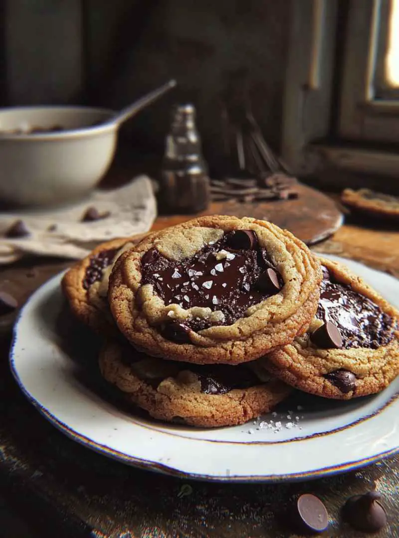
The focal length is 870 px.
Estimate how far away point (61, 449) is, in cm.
38.5
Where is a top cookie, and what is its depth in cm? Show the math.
Position in the image: (215, 290)
Opposite edges: (110, 301), (320, 280)
Size in pixels = sqrt((320 - 110)^2 + (301 - 280)^2) = 211 px
Physical size ≈ 9.7 cm
Distance = focal length * physical size / size in pixels = 870 * 9.7 / 211 = 40.0 cm
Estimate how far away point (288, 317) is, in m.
0.386
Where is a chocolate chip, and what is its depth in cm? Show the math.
Position in the image: (365, 512)
Opposite edges: (344, 504), (386, 520)
Size in pixels = sqrt((386 - 344)^2 + (520 - 504)^2) = 45 px
Physical size ≈ 1.8 cm
Distance = focal length * physical size / size in pixels = 870 * 1.8 / 45 = 34.8 cm
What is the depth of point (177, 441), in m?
0.362
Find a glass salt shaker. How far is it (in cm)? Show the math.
Position in the image: (183, 166)
Opposite edges: (182, 105), (186, 212)
Size in pixels = sqrt((186 - 182)^2 + (212 - 105)^2) = 107 px
Physical size ≈ 8.3 cm
Distance = focal length * physical size / size in pixels = 870 * 8.3 / 107 = 67.5 cm
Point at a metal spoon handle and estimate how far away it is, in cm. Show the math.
Position in the image: (140, 103)
Opposite edges: (107, 123), (175, 81)
Size in pixels = sqrt((175 - 107)^2 + (123 - 81)^2) = 80 px
Physical size ≈ 6.5 cm
Distance = focal length * physical size / size in pixels = 870 * 6.5 / 80 = 70.7 cm
